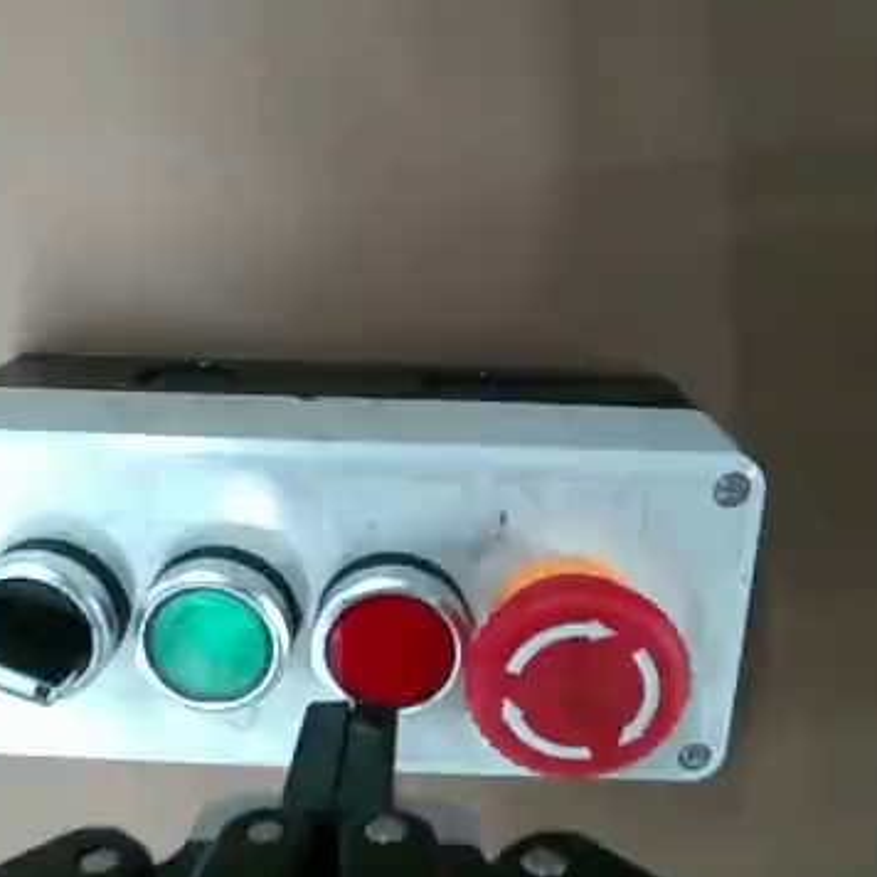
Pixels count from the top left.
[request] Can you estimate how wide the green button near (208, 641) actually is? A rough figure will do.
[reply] 2 cm.
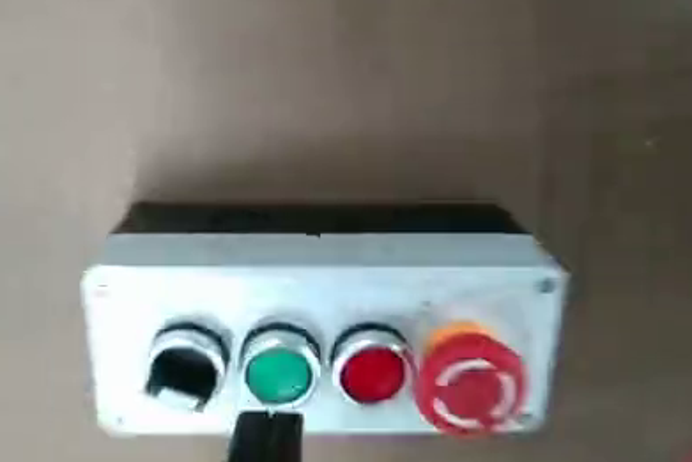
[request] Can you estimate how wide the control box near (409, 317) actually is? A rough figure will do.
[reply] 9 cm.
